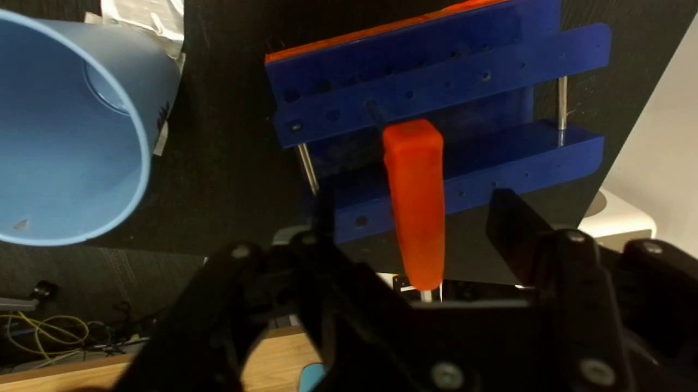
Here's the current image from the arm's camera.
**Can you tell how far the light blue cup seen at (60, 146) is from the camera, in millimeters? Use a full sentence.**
The estimated depth of the light blue cup seen at (60, 146) from the camera is 202 millimetres.

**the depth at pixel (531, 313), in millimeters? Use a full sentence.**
Pixel (531, 313) lies at roughly 93 millimetres from the camera.

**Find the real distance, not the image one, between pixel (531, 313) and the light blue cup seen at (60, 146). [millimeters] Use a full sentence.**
Going straight from pixel (531, 313) to the light blue cup seen at (60, 146) covers 224 millimetres.

